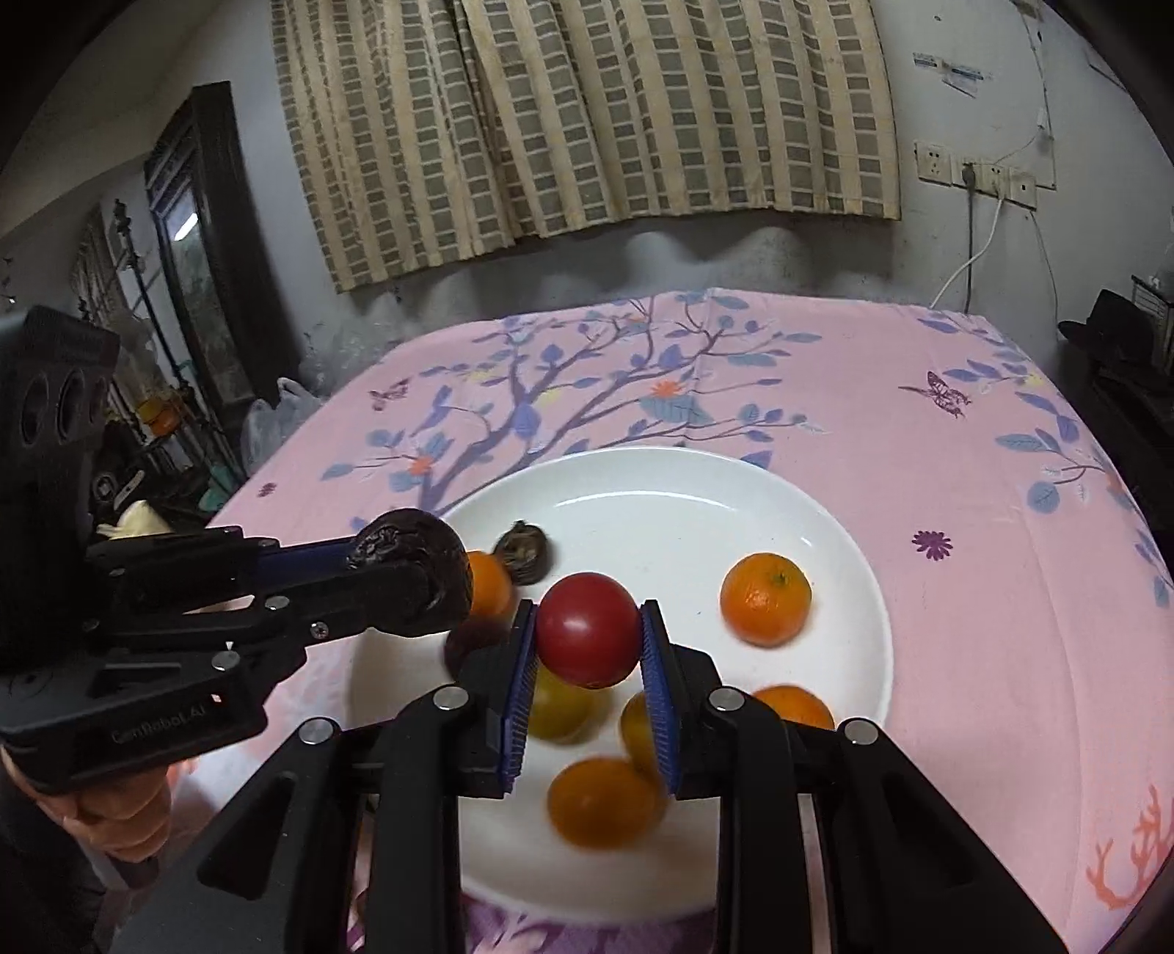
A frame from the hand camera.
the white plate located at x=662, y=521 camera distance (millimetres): 264
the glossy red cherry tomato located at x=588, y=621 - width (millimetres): 26
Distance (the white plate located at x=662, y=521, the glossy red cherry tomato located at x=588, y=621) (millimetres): 164
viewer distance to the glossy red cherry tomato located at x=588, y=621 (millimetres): 106
